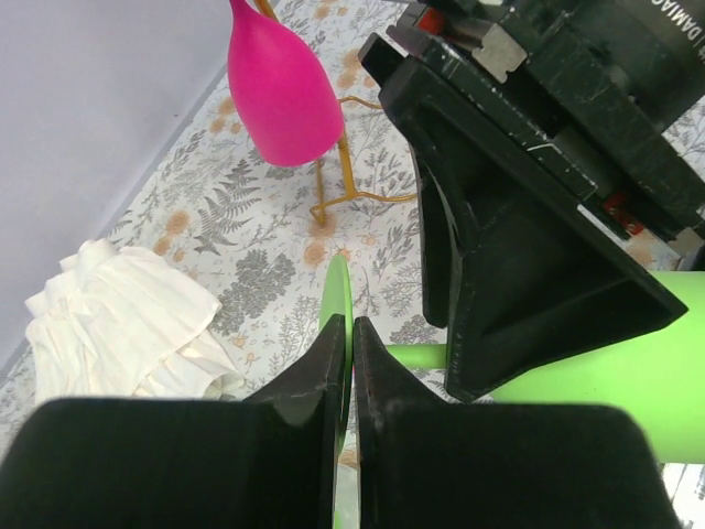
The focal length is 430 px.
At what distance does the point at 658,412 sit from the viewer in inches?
5.36

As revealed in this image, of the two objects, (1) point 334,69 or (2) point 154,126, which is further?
(2) point 154,126

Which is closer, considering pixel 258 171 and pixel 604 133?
pixel 604 133

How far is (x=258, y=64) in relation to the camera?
0.30 meters

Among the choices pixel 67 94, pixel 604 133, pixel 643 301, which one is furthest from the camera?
pixel 67 94

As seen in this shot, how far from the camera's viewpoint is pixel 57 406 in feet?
0.11

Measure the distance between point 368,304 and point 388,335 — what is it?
0.04 meters

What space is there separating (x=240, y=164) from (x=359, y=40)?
0.875 feet

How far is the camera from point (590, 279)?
4.51 inches

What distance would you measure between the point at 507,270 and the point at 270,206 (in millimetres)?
505

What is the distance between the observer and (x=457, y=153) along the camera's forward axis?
9.5 cm

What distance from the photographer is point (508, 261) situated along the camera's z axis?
11.7 cm

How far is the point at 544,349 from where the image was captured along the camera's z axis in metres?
0.14

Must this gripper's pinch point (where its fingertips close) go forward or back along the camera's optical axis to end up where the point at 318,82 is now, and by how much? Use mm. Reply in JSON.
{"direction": "forward", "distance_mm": 177}

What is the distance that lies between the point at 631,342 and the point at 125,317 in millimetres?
548

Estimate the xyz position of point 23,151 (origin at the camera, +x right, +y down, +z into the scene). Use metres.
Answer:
(-0.445, -0.160, 0.568)

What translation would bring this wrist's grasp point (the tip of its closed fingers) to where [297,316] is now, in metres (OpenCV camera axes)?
(-0.065, 0.037, 0.366)

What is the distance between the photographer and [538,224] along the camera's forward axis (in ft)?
0.36

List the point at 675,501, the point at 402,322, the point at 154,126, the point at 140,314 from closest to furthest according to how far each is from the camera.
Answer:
the point at 675,501 → the point at 402,322 → the point at 140,314 → the point at 154,126

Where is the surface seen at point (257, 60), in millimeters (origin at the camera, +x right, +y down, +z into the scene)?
(-69, -149, 301)

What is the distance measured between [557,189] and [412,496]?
8.2 centimetres

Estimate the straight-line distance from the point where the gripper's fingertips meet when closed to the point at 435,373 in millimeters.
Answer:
316

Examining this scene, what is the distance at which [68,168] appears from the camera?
623mm

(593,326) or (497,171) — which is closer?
(497,171)

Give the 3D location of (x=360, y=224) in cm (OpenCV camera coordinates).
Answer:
(0.7, -5.7, 53.4)

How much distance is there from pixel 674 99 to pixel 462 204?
5.8 cm

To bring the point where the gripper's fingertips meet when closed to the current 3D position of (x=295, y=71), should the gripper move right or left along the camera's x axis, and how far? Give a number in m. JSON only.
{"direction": "left", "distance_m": 0.039}
